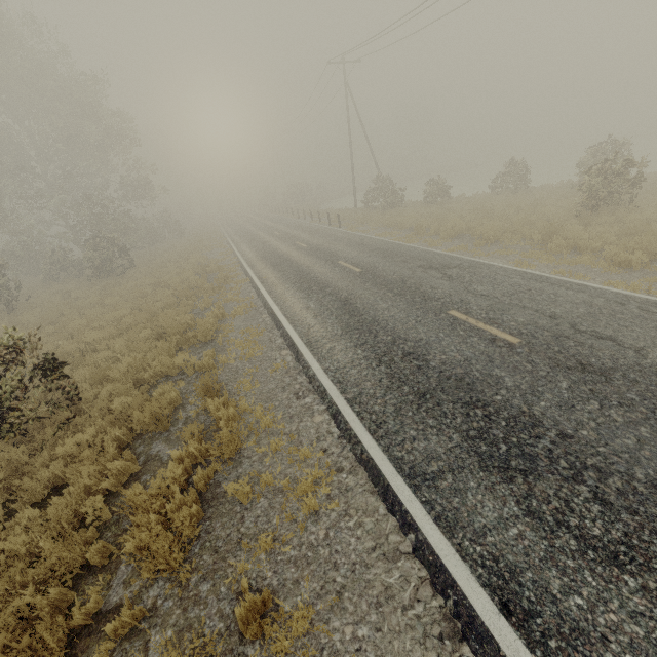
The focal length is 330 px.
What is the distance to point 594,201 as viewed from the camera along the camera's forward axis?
14094 mm

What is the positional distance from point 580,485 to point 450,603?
1.96 metres

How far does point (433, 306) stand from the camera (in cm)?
854

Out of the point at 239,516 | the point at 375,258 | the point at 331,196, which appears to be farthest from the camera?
the point at 331,196

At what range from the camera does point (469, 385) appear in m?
5.53

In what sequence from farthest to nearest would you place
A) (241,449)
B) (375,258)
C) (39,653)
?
(375,258), (241,449), (39,653)

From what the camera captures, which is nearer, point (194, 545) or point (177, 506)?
point (194, 545)

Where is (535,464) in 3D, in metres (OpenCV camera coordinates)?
(2.53, 1.66, 4.02)

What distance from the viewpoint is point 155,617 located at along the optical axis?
3498 millimetres

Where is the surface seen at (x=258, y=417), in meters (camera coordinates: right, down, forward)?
(-1.32, 1.67, 6.16)

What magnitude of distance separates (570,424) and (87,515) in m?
7.21

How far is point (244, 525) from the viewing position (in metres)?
4.27

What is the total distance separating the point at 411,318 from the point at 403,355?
5.55 ft

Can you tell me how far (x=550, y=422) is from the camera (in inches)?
178

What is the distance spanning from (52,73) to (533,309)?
3490 centimetres

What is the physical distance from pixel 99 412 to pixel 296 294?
6727 mm

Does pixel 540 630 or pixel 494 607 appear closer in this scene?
pixel 540 630

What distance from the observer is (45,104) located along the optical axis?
25.5 meters

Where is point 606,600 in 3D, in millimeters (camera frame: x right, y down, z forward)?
(2363, 2310, 2795)

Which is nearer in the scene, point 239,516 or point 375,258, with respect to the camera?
point 239,516

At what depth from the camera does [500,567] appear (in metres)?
3.18

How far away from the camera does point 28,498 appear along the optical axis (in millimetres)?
5434

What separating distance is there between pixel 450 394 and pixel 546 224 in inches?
420
